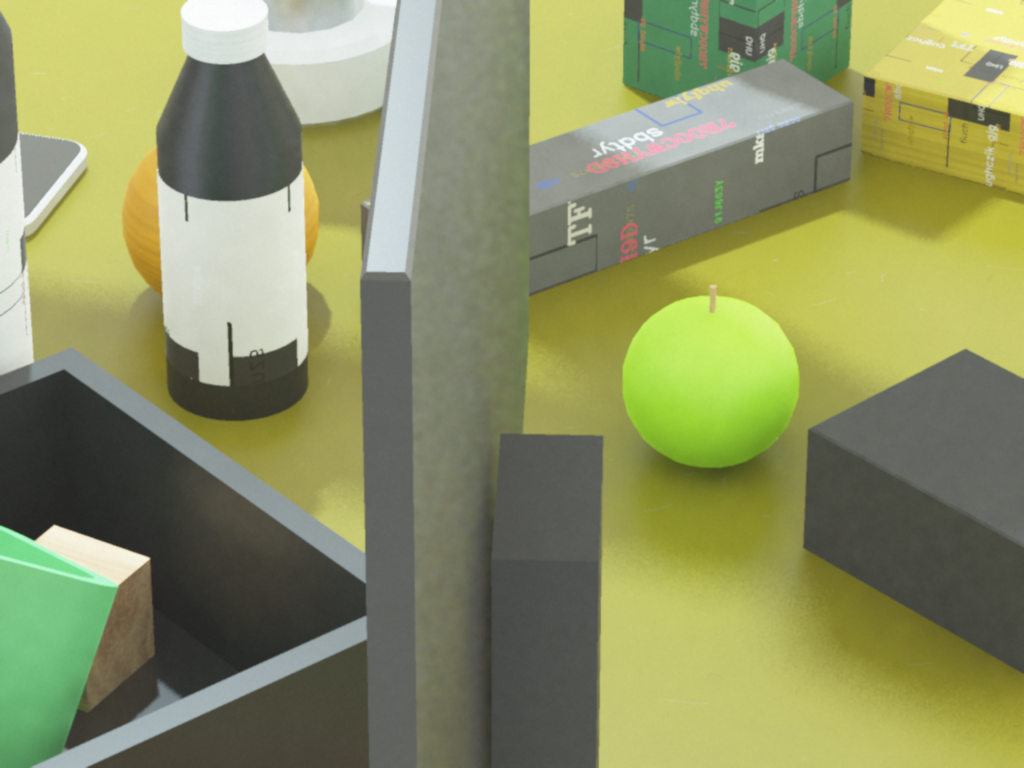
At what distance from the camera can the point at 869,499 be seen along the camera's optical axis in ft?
5.004

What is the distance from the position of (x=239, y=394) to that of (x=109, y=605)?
0.842 feet

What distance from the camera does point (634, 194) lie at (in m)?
1.718

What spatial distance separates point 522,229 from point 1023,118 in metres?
0.505

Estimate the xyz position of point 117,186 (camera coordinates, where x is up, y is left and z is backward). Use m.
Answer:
(0.078, 0.156, -1.782)

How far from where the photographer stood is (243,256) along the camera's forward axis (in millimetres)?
1598

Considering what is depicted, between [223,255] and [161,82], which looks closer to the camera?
[223,255]

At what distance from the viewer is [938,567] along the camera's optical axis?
4.957 ft

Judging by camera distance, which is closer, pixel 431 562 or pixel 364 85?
pixel 431 562

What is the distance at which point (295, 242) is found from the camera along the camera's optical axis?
161.1 centimetres

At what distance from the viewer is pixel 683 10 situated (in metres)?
1.817

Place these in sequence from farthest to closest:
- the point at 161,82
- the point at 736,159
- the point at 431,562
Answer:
the point at 161,82 → the point at 736,159 → the point at 431,562

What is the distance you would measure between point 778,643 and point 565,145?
0.961ft

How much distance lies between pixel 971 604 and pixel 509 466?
0.451 meters

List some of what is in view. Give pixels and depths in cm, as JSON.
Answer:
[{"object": "bottle", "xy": [232, 222], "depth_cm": 159.0}]

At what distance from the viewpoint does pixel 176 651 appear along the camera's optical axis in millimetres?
1501

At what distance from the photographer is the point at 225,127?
157.6 cm

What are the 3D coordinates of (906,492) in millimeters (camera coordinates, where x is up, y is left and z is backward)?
(-36, -132, -1509)
